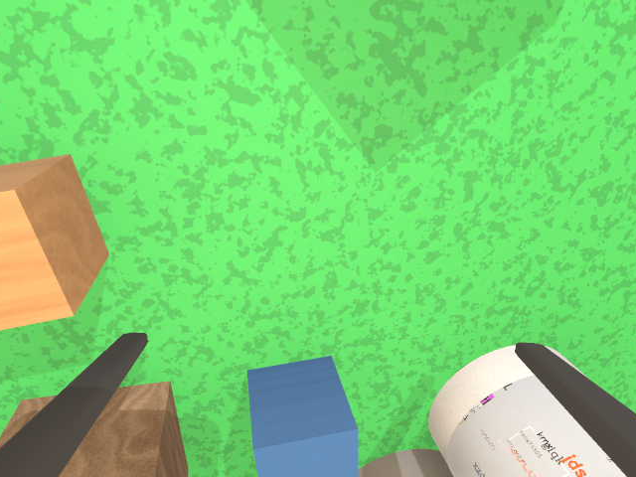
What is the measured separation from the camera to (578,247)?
14.3 cm

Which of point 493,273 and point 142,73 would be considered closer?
point 142,73

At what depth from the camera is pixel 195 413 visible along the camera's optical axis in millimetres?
138

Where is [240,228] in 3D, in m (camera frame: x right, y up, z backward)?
(-0.023, 0.003, -0.111)

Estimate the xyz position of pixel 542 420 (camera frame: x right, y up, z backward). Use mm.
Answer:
(72, -59, -130)

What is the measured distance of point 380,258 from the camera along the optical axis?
0.416 feet

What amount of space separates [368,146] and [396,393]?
0.101 m

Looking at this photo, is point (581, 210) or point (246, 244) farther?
point (581, 210)

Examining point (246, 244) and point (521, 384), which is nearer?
point (246, 244)

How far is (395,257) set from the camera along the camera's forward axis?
0.420 feet

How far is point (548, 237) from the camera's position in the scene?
0.138 m

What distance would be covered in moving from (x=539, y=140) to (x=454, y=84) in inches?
1.35

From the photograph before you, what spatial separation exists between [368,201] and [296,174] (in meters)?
0.024

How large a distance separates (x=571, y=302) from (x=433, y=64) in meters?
0.109

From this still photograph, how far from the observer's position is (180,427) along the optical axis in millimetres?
140

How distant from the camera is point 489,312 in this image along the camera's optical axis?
0.148 m

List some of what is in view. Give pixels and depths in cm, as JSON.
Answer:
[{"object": "block", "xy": [302, 420], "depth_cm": 11.6}]

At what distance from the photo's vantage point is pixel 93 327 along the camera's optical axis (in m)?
0.114
